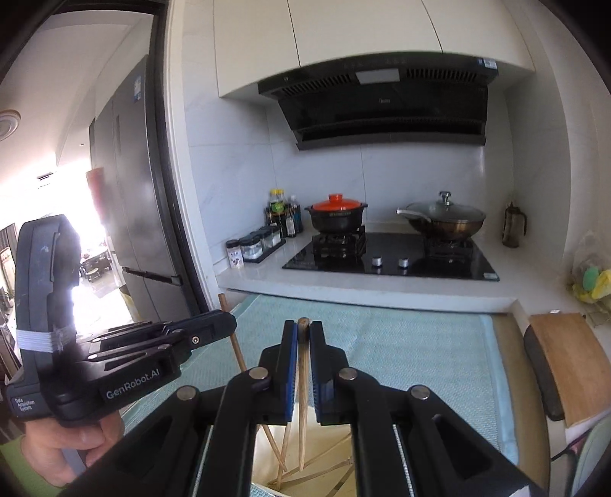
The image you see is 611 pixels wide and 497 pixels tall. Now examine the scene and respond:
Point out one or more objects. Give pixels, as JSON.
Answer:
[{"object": "cutting board", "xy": [569, 367]}]

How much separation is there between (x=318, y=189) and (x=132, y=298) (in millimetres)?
1478

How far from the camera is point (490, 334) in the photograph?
429 millimetres

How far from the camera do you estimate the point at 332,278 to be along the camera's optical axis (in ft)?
2.403

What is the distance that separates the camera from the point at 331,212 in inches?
32.74

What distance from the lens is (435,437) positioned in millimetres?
45

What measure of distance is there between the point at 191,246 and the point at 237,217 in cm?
27.4

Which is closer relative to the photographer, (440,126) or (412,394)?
(412,394)

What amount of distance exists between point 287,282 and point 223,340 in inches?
10.80

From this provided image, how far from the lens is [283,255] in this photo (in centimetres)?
97.3

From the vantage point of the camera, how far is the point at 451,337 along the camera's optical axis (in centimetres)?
46.8

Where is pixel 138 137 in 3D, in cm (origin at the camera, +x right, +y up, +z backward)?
(-68.6, 53.5, -70.2)

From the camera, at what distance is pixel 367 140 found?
0.901 meters

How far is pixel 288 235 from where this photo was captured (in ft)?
3.902

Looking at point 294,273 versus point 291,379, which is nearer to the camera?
point 291,379

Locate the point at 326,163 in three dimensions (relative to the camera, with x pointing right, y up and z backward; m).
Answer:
(0.122, 0.504, -1.093)

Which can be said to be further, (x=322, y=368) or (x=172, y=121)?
(x=172, y=121)

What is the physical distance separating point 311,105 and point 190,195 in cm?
61.2
